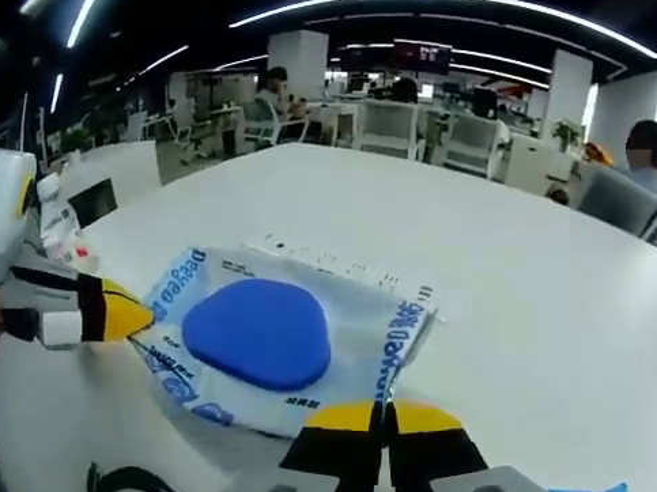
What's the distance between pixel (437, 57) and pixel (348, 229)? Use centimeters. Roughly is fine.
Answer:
It's about 345 cm.
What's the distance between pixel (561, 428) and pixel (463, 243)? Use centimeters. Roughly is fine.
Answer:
It's about 30 cm.
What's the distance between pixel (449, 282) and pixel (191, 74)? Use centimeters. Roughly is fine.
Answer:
It's about 564 cm.
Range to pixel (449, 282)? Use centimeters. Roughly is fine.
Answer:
The camera is 32 cm from pixel (449, 282).
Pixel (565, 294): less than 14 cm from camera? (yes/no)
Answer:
no
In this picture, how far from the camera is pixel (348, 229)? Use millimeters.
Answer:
437 mm or so.
